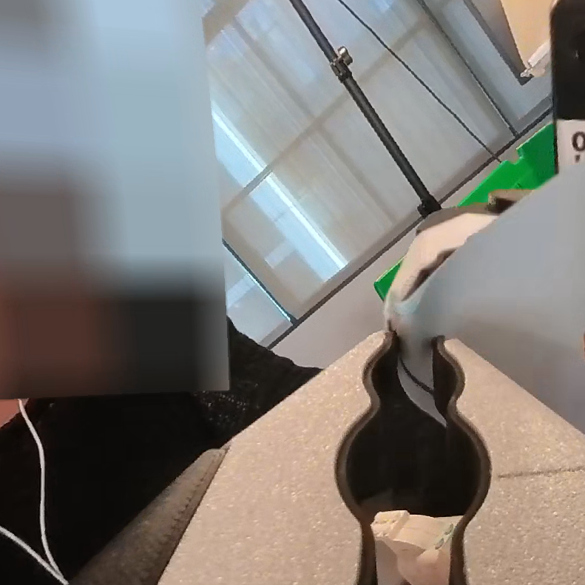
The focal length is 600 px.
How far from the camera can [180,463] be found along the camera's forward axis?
0.413 meters

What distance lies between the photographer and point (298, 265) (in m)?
3.377

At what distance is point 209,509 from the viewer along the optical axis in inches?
3.35

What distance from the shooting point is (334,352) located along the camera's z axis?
3.330 meters

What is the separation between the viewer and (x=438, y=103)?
302.5 centimetres

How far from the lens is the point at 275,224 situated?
338.0cm
